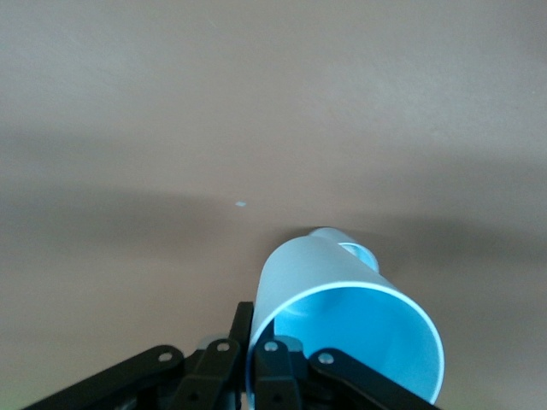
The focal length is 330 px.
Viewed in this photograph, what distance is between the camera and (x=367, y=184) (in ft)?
1.347

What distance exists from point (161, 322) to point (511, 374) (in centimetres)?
53.6

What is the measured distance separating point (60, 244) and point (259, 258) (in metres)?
0.244

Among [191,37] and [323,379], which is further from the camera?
[191,37]

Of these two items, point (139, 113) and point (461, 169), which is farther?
point (461, 169)

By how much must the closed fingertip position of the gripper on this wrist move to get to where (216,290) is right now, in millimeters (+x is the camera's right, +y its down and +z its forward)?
(-68, 46, 270)

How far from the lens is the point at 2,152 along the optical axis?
14.45 inches

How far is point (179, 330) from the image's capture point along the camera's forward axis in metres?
0.446

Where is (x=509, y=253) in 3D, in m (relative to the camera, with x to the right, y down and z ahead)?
(0.323, 0.062, 0.454)

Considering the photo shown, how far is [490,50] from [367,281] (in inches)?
15.56

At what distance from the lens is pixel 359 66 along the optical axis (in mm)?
372

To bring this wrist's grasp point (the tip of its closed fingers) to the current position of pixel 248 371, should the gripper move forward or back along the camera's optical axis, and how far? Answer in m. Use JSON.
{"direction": "back", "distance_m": 0.039}

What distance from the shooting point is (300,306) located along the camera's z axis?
21.3 centimetres

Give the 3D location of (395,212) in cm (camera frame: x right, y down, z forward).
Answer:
(15.2, 0.5, 42.4)

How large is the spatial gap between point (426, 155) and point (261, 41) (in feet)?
0.780

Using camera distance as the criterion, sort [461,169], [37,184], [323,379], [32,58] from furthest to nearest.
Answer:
[461,169] → [37,184] → [32,58] → [323,379]

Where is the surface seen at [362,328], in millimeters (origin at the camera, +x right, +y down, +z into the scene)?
(48, 66, 181)

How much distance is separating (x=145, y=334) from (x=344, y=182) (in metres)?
0.331

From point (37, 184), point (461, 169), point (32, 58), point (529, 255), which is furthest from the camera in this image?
point (529, 255)

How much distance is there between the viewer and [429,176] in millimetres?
414

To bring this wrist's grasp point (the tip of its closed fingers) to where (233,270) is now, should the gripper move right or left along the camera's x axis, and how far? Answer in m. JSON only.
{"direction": "left", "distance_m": 0.044}

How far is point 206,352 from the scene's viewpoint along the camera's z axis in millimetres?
115

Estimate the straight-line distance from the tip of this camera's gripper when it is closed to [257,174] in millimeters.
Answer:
254

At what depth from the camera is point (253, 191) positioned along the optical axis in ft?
1.319

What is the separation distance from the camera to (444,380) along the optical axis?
505 mm

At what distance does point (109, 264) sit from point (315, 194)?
0.891 feet

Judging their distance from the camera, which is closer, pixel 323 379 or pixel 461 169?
pixel 323 379
